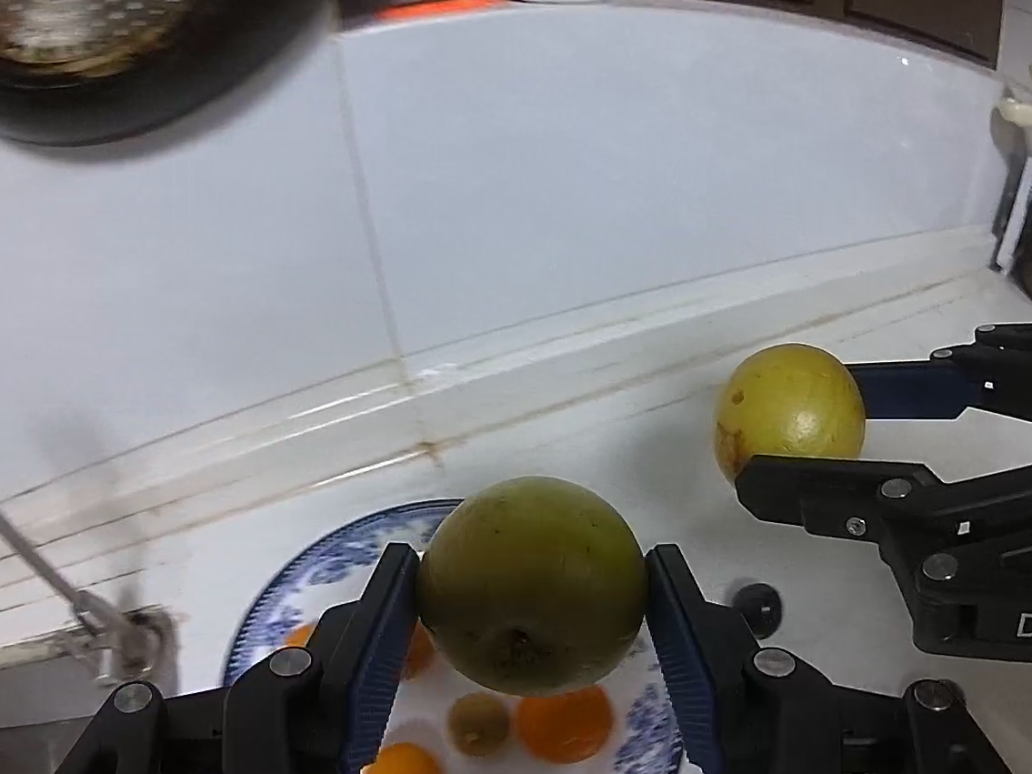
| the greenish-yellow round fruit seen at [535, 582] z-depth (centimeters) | 9.5 |
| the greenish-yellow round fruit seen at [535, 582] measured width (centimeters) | 4.4 |
